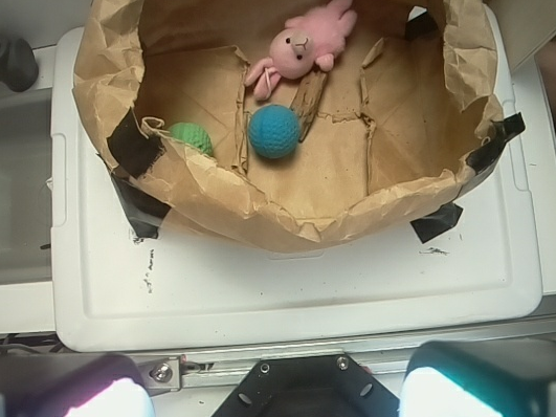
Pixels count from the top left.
[request] How far would I have to move to get from the blue ball near (274, 131) to the pink plush bunny near (301, 46) in a straight line? Reply in plain English.
[reply] ~2.7 in
[request] What's the minimum gripper opening that fits around the blue ball? Reply in plain English.
[reply] roughly 1.5 in
[request] Depth reading at the blue ball? Reply in plain English.
[reply] It's 9.9 in away.
[request] Looking at this photo, what's the depth of the pink plush bunny? Reply in plain English.
[reply] The pink plush bunny sits about 9.9 in away.
